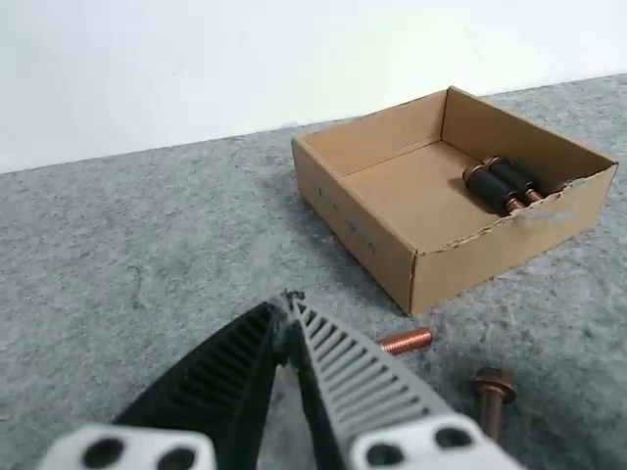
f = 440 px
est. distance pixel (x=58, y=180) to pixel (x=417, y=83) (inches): 14.3
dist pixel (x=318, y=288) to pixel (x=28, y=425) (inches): 6.7
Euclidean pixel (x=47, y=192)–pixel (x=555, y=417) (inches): 16.7
